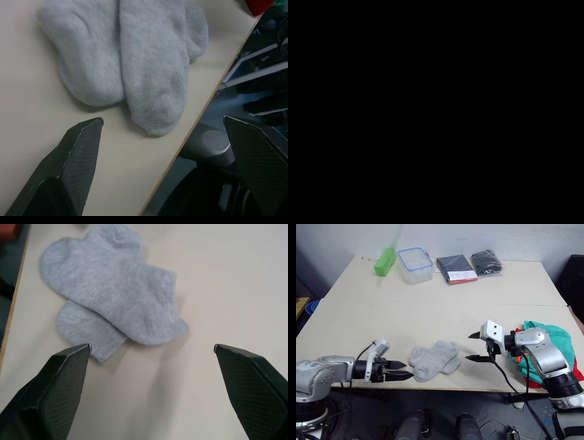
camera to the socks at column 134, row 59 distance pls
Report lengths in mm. 119
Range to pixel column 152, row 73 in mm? 124
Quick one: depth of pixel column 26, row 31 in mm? 102
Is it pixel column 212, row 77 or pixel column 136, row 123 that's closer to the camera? pixel column 136, row 123
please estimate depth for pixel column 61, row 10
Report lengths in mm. 97
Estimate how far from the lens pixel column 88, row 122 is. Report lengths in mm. 86
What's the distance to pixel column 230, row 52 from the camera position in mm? 223
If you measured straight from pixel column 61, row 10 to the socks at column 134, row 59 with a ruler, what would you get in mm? 50
